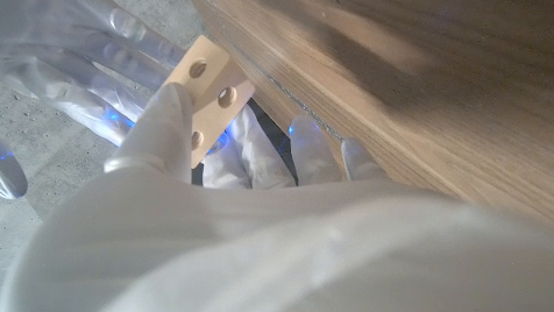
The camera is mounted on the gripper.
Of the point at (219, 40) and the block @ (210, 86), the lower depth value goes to the block @ (210, 86).
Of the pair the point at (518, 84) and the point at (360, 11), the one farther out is the point at (360, 11).
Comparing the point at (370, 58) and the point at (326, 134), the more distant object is the point at (326, 134).
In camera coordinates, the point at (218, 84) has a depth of 13.8 cm.
